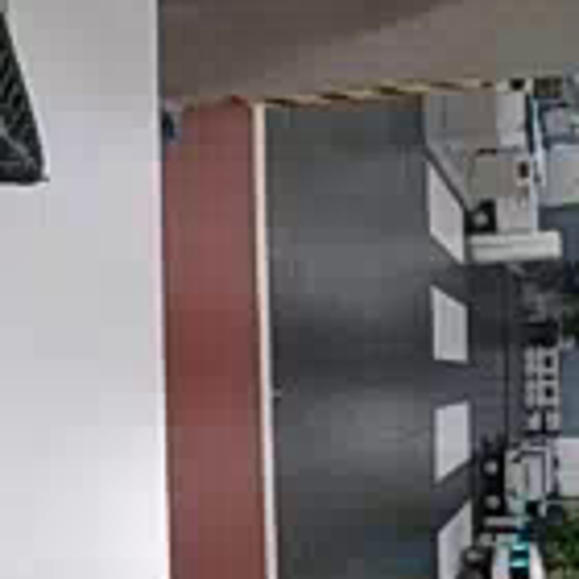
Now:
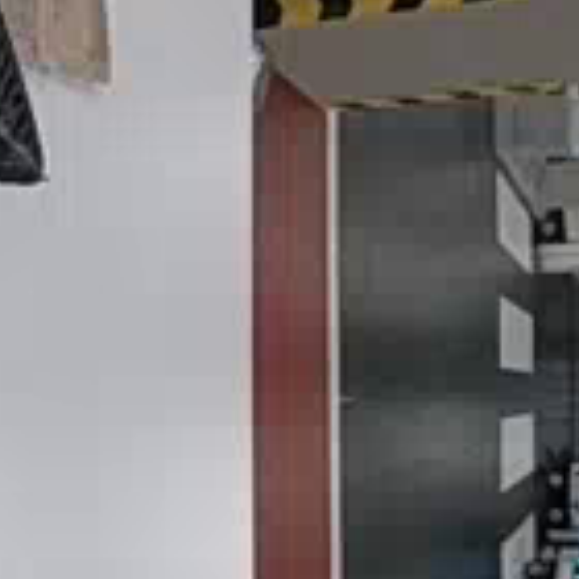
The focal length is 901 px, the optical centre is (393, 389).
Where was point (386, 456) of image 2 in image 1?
[321, 450]
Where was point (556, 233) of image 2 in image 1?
[487, 224]
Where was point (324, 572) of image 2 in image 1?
[260, 566]
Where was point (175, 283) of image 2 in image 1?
[90, 300]
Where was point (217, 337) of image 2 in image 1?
[132, 348]
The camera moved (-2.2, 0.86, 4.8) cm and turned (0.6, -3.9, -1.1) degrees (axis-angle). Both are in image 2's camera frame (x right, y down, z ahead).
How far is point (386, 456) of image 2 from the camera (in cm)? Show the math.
Match in image 1: (321, 450)
Lens distortion: small
With the camera's turn undone = (321, 450) rotated by (-0.6, 3.9, 1.1) degrees = (381, 458)
Parallax in x = 381 - 386 = -5 px, too small to triangulate
Depth: about 398.6 cm
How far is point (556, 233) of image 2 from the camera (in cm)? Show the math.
Match in image 1: (487, 224)
Lens distortion: small
With the camera's turn undone = (487, 224) rotated by (-0.6, 3.9, 1.1) degrees = (552, 235)
Parallax in x = 552 - 556 = -4 px, too small to triangulate
Depth: about 927.5 cm
